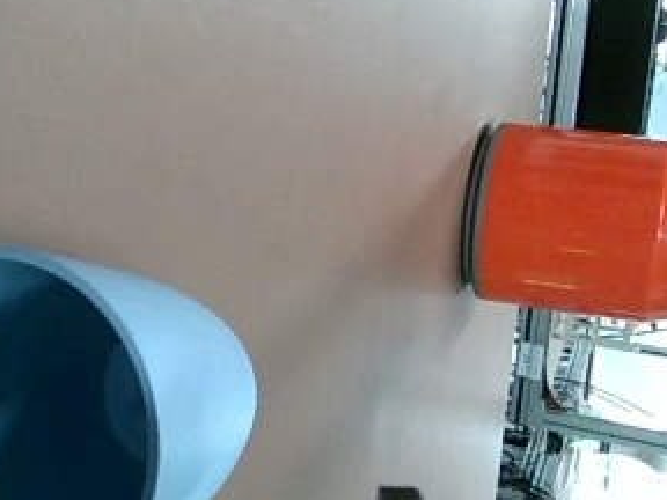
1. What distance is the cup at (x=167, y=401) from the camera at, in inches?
6.8 inches.
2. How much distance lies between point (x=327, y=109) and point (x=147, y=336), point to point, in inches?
11.7 inches.
